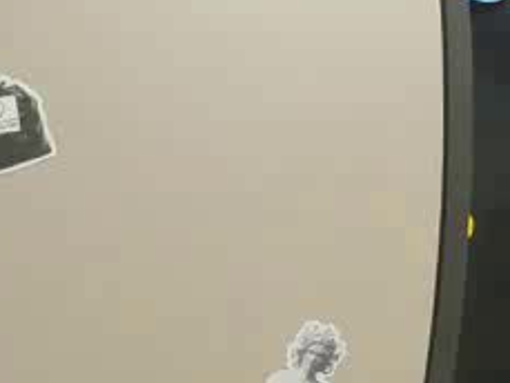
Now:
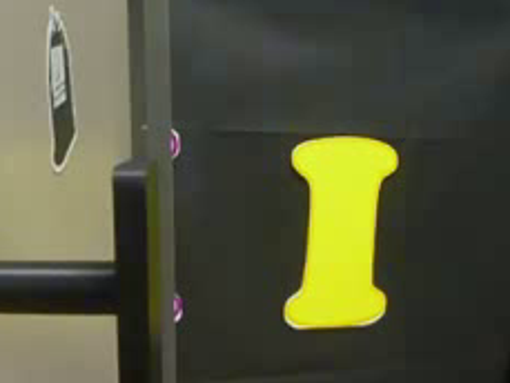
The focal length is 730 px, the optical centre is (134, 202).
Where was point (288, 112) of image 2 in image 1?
hidden
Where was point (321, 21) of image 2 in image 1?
hidden
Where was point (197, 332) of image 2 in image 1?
out of view
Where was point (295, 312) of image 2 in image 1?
hidden
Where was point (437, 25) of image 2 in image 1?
out of view
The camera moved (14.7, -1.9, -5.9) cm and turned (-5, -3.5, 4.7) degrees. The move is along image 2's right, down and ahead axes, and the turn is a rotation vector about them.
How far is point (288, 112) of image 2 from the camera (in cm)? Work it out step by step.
In image 1: hidden, so can't triangulate
Depth: about 94.7 cm
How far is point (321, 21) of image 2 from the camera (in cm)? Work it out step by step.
In image 1: hidden, so can't triangulate
Depth: about 94.1 cm
